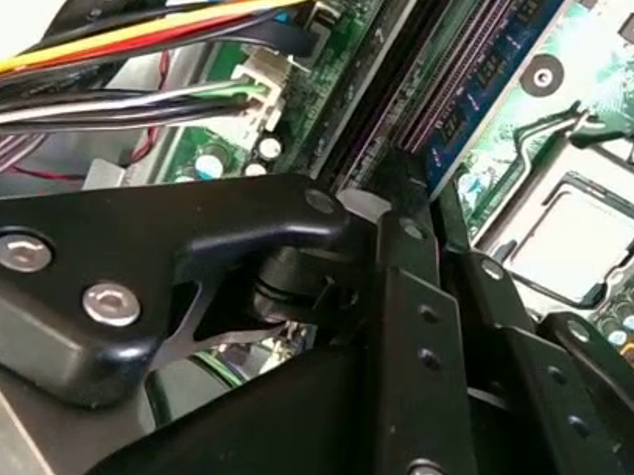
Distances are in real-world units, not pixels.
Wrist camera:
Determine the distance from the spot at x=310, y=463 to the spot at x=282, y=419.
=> Measured in 3D, the distance from the spot at x=310, y=463 to the spot at x=282, y=419 is 0.3 in.
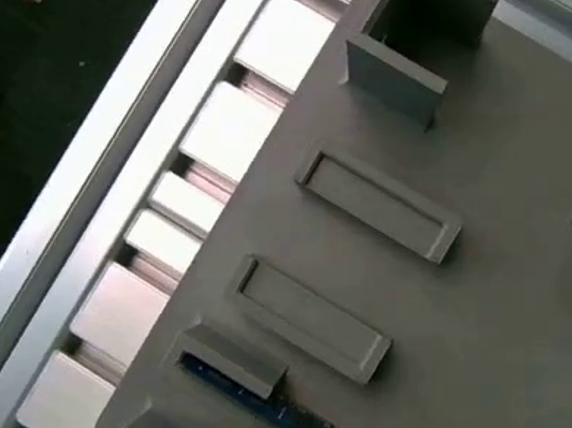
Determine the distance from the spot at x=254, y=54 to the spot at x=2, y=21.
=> Measured in 3D, the distance from the spot at x=254, y=54 to the spot at x=2, y=21 is 43.8 in.
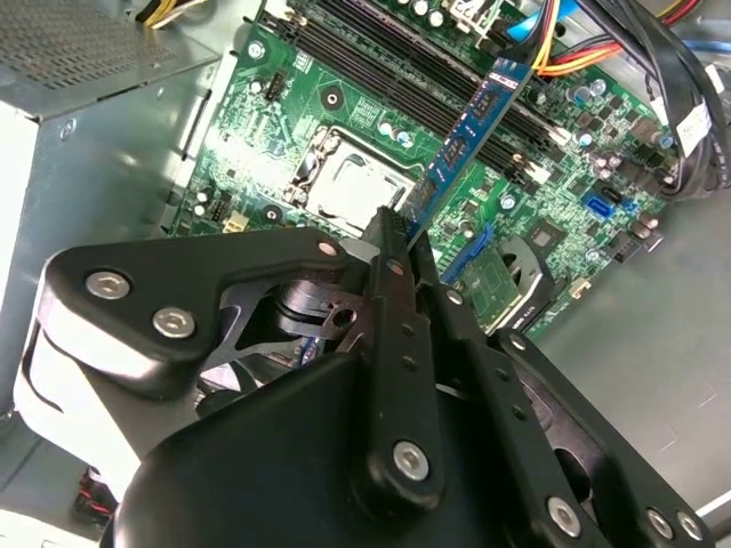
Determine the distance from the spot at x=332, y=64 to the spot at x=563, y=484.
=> Measured in 3D, the distance from the spot at x=332, y=64 to the spot at x=563, y=484 is 8.2 in.
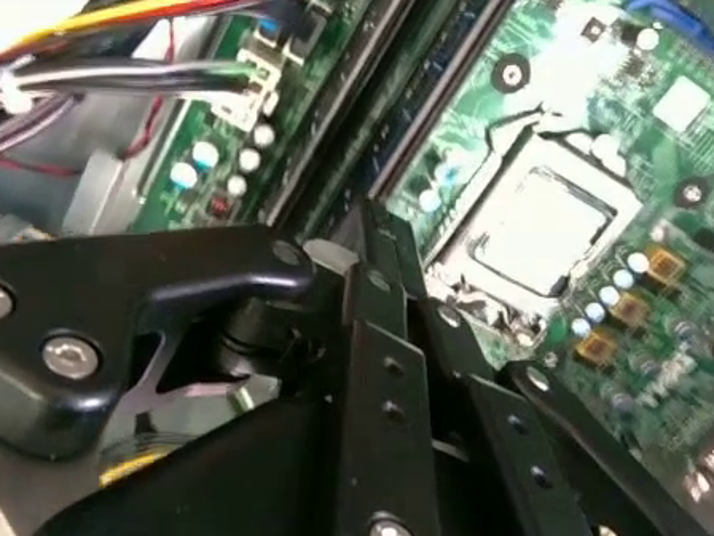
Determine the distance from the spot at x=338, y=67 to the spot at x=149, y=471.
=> Measured in 3D, the distance from the spot at x=338, y=67 to the spot at x=149, y=471 is 5.6 in.
